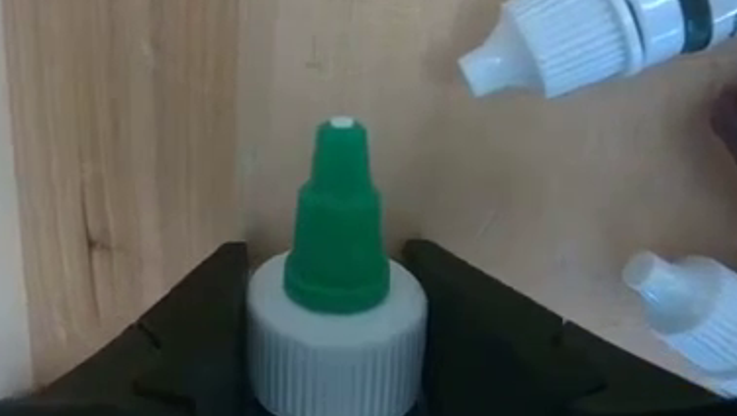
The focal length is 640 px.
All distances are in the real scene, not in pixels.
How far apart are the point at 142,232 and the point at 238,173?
0.021 m

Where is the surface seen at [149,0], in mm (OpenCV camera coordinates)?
(-33, -31, 91)

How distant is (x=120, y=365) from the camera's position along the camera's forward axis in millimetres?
63

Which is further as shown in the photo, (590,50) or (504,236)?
(504,236)

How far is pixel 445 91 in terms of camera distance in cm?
10.0

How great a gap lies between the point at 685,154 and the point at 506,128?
2.8cm

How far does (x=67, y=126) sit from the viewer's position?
0.098 meters

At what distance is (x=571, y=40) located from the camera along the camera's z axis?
8.2 cm

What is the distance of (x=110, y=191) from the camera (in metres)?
0.104

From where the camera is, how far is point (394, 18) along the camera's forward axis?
3.72 inches

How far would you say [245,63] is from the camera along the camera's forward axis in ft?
0.315

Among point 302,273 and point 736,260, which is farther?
point 736,260

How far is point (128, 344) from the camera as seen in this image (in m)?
0.068

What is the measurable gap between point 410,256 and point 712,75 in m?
0.052

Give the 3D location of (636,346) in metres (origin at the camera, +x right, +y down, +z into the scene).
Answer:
(0.046, 0.024, 0.122)

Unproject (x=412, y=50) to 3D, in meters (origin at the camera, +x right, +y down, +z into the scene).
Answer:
(0.006, -0.024, 0.097)

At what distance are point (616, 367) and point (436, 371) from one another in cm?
3.0

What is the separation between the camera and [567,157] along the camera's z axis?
0.347ft

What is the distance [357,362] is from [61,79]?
6.3 centimetres

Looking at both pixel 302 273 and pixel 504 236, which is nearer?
pixel 302 273

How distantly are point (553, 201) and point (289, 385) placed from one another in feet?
0.172
